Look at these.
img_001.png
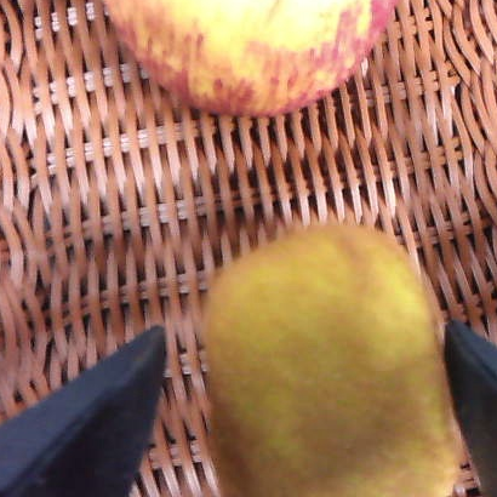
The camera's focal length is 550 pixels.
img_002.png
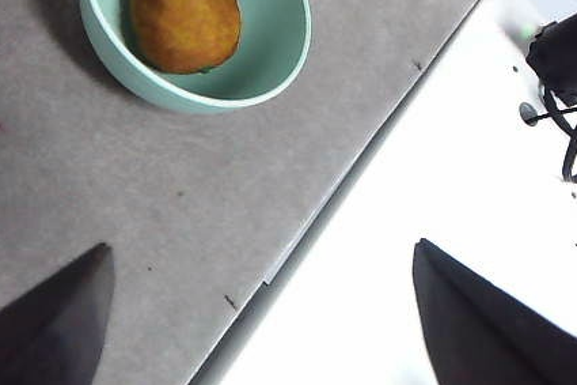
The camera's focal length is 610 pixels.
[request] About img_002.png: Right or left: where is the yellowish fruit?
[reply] left
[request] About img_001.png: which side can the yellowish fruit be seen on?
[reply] right
